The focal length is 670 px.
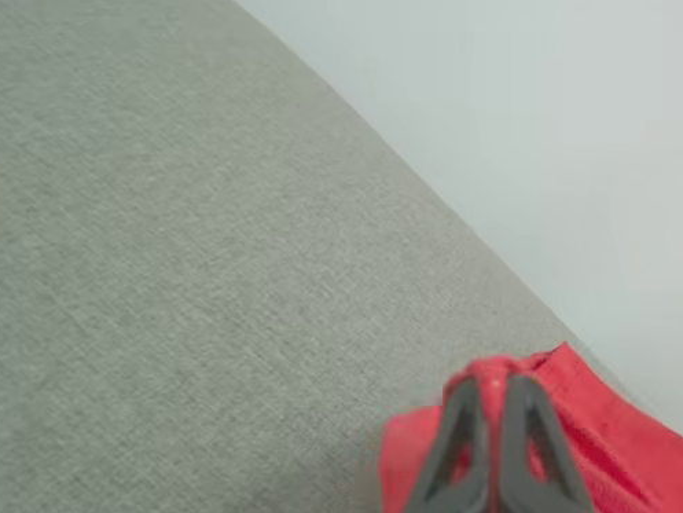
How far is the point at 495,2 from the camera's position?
0.549 meters

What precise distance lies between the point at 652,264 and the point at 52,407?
0.492 m

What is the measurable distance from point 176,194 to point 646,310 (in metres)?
0.433

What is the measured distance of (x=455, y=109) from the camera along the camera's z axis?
582mm

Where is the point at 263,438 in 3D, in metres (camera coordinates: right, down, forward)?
(-0.024, 0.055, 0.202)

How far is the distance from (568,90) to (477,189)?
111mm

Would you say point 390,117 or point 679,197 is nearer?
point 679,197

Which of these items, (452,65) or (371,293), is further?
(452,65)

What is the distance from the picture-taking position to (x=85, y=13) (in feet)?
1.129

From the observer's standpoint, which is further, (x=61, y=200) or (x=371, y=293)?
(x=371, y=293)

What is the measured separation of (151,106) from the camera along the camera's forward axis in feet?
1.009

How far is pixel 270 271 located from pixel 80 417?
0.321 ft

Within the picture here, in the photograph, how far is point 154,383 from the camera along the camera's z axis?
20.0cm

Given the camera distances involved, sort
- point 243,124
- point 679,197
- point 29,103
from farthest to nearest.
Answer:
point 679,197, point 243,124, point 29,103

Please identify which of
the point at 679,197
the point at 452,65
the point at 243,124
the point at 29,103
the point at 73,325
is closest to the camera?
the point at 73,325

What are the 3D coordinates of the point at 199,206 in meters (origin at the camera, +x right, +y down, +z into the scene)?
(-0.051, -0.017, 0.271)

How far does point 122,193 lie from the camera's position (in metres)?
0.254

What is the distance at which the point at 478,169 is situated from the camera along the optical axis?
58.5cm

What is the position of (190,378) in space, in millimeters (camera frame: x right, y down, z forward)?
(-44, 37, 206)

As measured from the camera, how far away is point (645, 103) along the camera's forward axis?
1.687 ft

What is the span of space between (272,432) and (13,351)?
0.232ft

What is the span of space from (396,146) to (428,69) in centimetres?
7.0

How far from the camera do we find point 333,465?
8.14 inches
